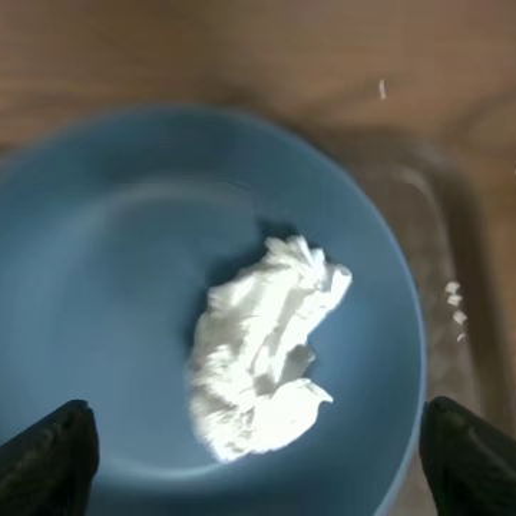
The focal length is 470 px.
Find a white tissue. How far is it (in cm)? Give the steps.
Location: (255, 402)
Opposite edges: (250, 451), (283, 240)
Size in pixels = √((283 − 250)² + (451 − 240)²) = 214 px
Real size ≈ 9.1 cm
Depth = focal length × real size ÷ size in pixels = 470 × 9.1 ÷ 214 = 20.0 cm
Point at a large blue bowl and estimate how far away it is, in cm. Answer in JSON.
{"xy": [73, 255], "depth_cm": 21.7}
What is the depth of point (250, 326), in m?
0.19
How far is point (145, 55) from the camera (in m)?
0.25
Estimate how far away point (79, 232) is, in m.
0.22
